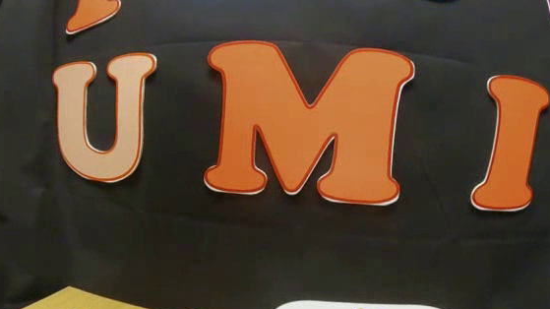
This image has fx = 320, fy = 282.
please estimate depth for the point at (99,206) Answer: 64 cm
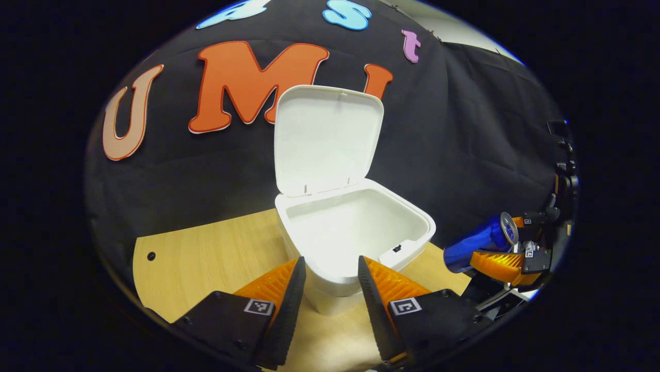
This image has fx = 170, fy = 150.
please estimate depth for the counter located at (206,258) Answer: 35 cm
